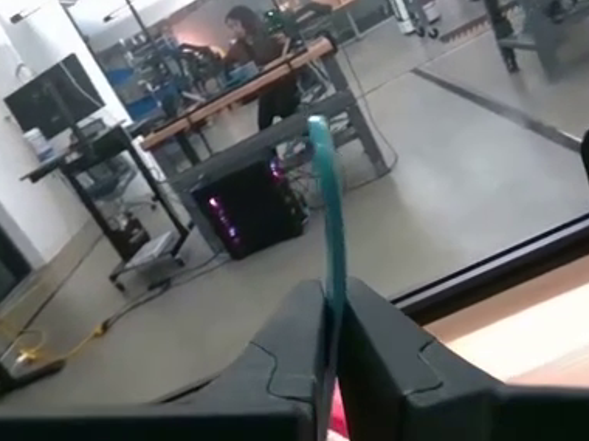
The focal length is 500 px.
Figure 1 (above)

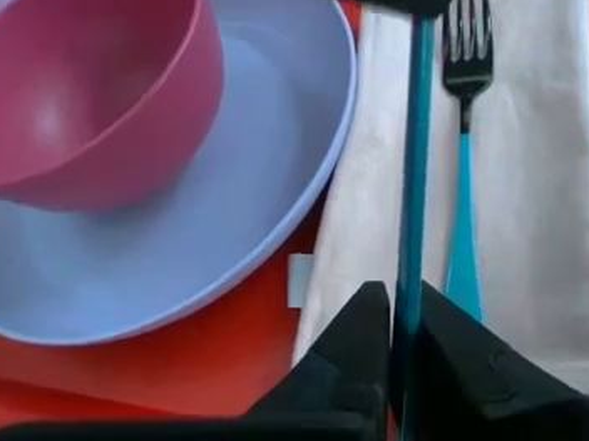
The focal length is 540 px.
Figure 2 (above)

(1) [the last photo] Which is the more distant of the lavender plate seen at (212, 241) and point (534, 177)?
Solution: The lavender plate seen at (212, 241).
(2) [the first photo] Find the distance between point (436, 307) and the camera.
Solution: ~0.3 metres.
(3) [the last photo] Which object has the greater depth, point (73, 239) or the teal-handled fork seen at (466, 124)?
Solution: Point (73, 239).
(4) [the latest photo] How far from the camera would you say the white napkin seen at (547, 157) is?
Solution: ~0.2 metres.
